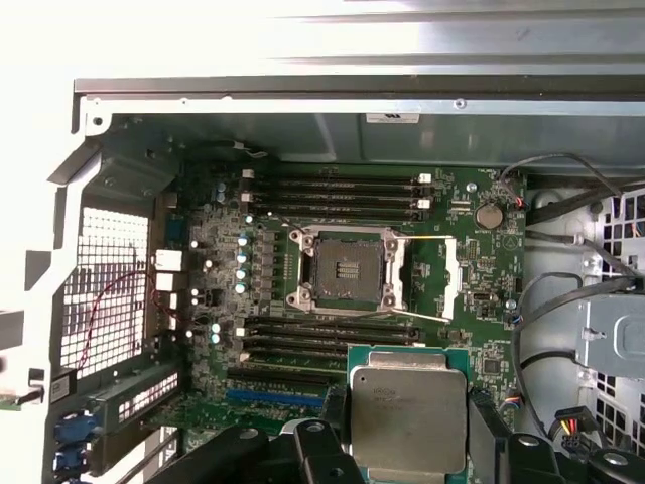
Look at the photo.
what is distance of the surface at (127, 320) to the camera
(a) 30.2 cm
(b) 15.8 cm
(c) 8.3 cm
a
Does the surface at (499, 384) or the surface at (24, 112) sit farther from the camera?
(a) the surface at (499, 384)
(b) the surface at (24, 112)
b
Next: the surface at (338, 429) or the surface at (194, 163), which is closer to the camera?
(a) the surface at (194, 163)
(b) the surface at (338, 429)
b
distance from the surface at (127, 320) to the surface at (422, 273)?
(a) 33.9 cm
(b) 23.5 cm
b
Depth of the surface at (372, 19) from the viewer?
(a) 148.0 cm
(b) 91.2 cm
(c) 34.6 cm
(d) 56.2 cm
c
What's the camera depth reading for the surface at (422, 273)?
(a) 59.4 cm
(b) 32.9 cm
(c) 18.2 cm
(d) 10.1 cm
b
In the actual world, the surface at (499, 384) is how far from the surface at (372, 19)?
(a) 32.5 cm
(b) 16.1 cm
a
